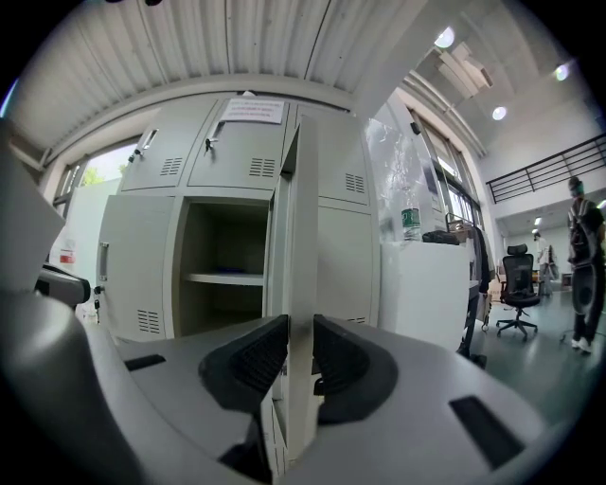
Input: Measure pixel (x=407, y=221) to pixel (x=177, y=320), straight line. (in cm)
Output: 76.9 cm
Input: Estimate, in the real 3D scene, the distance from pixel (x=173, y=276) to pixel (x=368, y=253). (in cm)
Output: 54.3 cm
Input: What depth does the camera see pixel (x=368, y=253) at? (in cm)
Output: 40.6 cm
